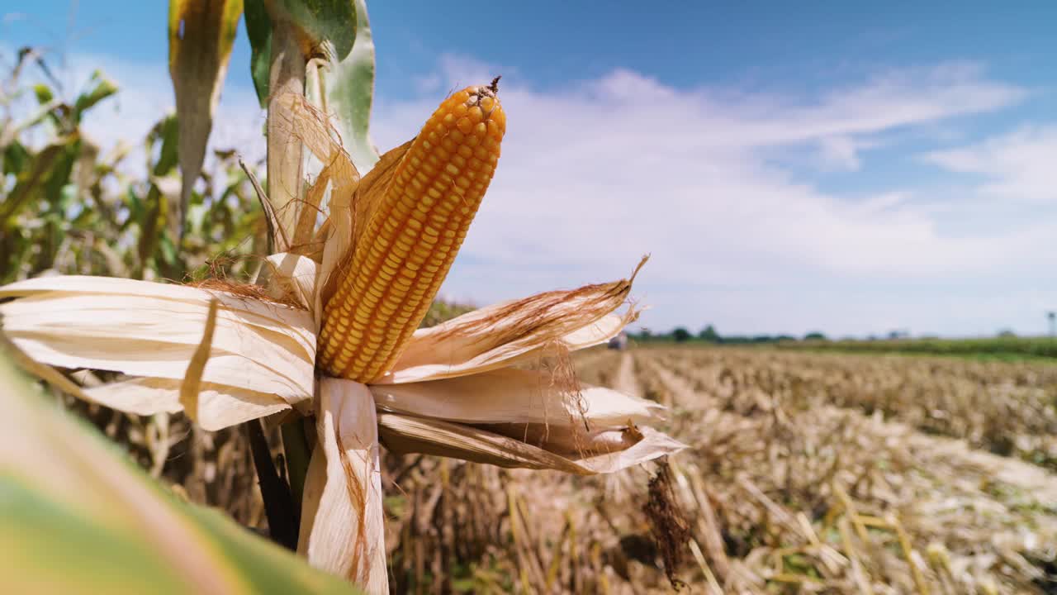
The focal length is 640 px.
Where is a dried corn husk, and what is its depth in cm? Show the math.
Pixel: (344, 490)
Edges: (340, 380), (349, 579)
Size in the image = √((349 - 340)² + (579 - 380)²) = 199 px
Physical size ≈ 10.5 cm
Depth = focal length · physical size / size in the image = 640 · 10.5 / 199 = 33.8 cm
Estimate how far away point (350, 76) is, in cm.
46.3
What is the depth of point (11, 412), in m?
0.122
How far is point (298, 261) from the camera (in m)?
0.385
